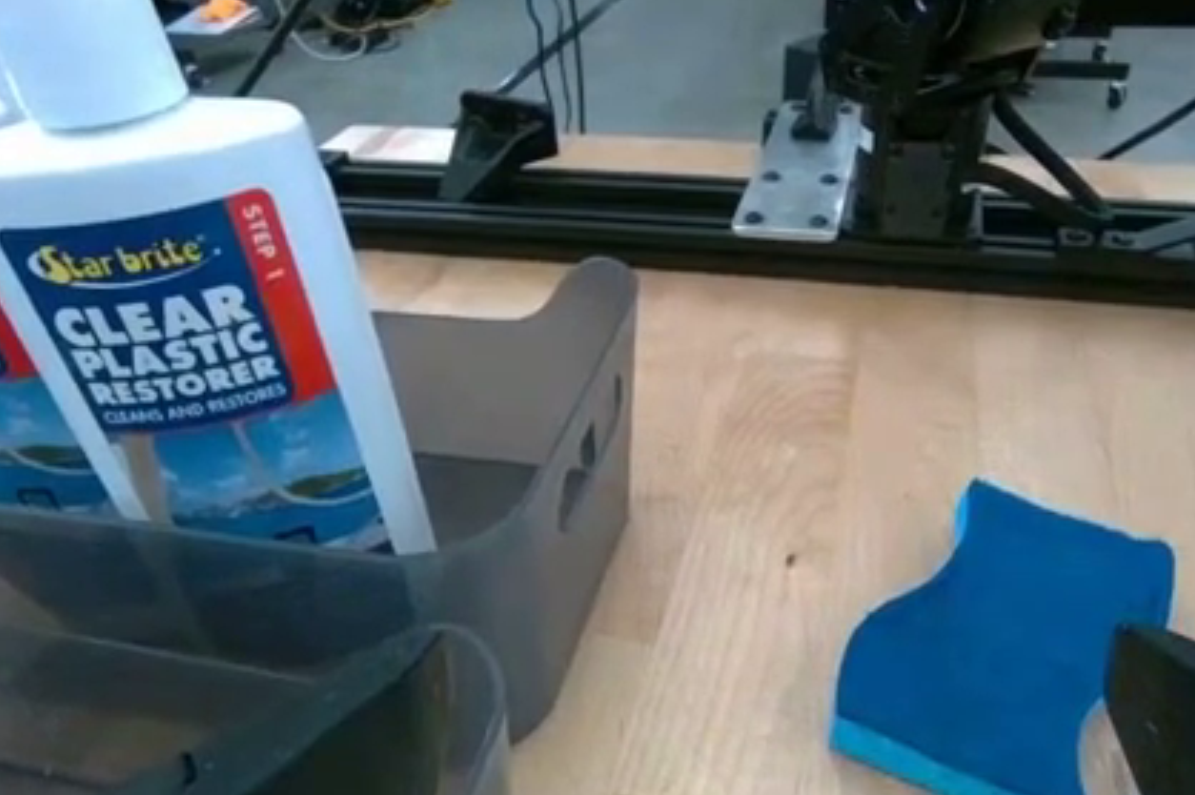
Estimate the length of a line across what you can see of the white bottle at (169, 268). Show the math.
Real size ≈ 6.7 cm
Endpoints: (17, 327), (334, 205)
Size in the image = sqrt((334 - 17)^2 + (327 - 205)^2) = 340 px
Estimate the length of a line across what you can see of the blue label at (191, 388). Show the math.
Real size ≈ 4.9 cm
Endpoints: (102, 420), (320, 343)
Size in the image = sqrt((320 - 102)^2 + (420 - 343)^2) = 231 px
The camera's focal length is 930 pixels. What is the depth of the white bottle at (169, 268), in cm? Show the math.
Distance = focal length * real size / size in the image = 930 * 6.7 / 340 = 18.3 cm
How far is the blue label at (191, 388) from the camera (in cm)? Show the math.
Distance = focal length * real size / size in the image = 930 * 4.9 / 231 = 19.7 cm
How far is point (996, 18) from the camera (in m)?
0.363
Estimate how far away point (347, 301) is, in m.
0.202
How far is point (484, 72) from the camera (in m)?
3.390
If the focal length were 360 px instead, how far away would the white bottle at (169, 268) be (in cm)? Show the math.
Distance = focal length * real size / size in the image = 360 * 6.7 / 340 = 7.1 cm
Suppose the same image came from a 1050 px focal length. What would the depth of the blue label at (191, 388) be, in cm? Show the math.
Distance = focal length * real size / size in the image = 1050 * 4.9 / 231 = 22.3 cm
